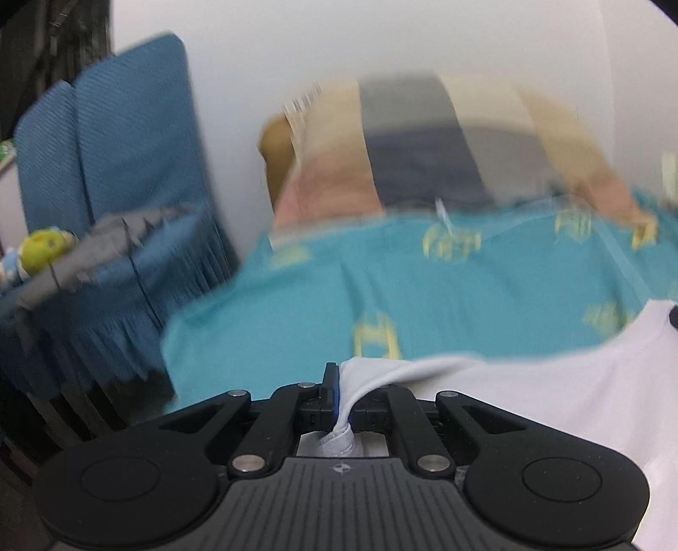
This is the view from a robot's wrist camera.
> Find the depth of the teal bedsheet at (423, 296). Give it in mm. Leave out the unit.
242
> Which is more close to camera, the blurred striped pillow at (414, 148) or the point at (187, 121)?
blurred striped pillow at (414, 148)
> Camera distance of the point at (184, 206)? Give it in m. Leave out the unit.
0.630
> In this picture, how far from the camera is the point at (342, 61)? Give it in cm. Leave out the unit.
58.7
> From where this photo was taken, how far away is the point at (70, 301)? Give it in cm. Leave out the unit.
36.8
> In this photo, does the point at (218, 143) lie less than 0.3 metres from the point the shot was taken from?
no
